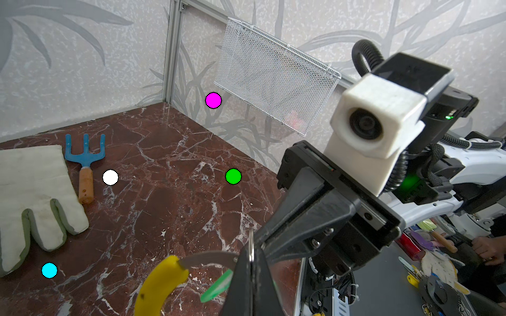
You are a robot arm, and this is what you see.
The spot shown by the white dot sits 423 millimeters from the camera.
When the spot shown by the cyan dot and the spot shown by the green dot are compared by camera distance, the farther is the spot shown by the green dot.
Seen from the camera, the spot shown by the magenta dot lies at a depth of 743 millimeters.
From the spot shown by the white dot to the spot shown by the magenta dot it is 452 millimeters.
